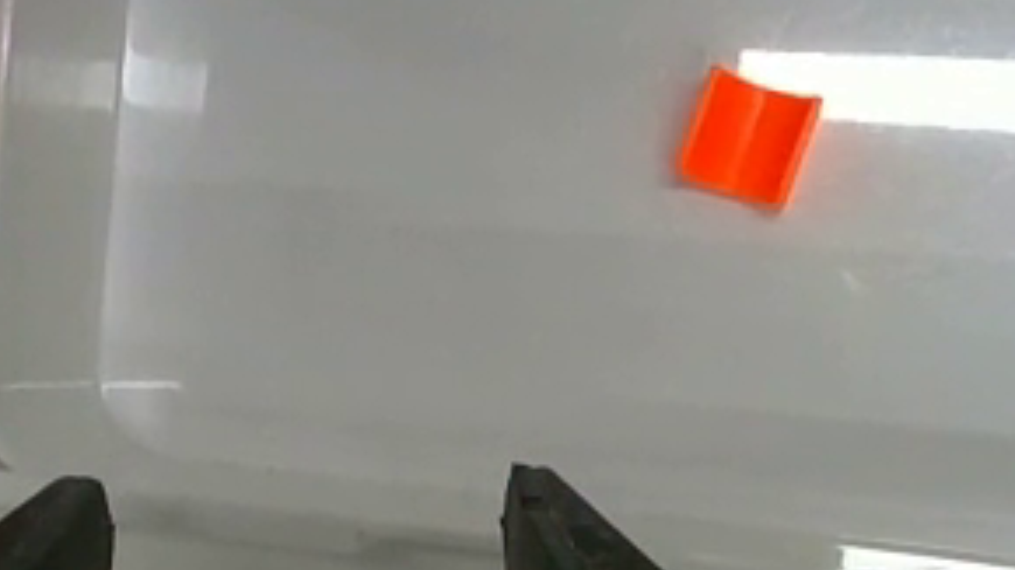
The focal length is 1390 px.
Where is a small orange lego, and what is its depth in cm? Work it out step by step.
Pixel: (747, 141)
Endpoints: (694, 122), (803, 158)
Size in pixels = √((803 − 694)² + (158 − 122)²) = 115 px
Physical size ≈ 1.6 cm
Distance from the camera = focal length × physical size ÷ size in pixels = 1390 × 1.6 ÷ 115 = 19.3 cm
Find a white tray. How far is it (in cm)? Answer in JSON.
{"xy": [372, 15], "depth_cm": 21.4}
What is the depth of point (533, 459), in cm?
20.7
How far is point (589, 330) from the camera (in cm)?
20.5
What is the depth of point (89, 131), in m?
0.216
